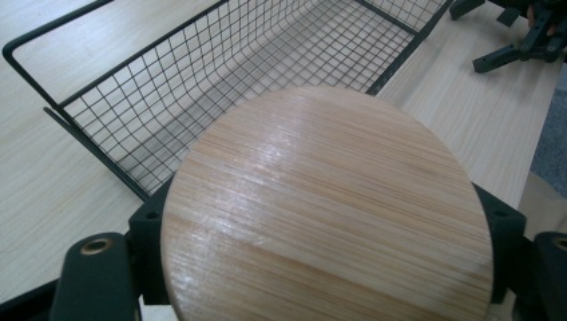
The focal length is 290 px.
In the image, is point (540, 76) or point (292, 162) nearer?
point (292, 162)

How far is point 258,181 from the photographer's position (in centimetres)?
6.8

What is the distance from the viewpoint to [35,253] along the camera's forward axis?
218 mm

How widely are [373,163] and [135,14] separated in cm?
37.7

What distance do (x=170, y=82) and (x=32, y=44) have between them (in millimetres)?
155

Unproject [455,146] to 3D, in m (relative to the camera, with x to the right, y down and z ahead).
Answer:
(0.179, -0.015, 0.301)

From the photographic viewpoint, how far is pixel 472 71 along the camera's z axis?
35.4cm

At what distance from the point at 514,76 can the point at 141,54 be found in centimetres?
41.7

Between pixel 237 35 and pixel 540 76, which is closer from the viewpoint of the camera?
pixel 237 35

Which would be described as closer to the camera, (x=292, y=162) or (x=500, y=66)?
(x=292, y=162)

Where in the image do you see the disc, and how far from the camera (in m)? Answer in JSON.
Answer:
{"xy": [328, 216], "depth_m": 0.065}

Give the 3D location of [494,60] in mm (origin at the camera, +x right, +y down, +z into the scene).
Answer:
(239, -114, 328)

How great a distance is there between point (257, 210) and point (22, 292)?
0.799 ft

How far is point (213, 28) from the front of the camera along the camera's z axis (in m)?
0.341

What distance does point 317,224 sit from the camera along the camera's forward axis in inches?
2.51

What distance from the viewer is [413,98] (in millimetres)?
325

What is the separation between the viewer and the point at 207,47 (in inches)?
12.78

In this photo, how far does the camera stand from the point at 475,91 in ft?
1.112

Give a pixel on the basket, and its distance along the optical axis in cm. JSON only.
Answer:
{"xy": [94, 150], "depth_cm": 22.2}
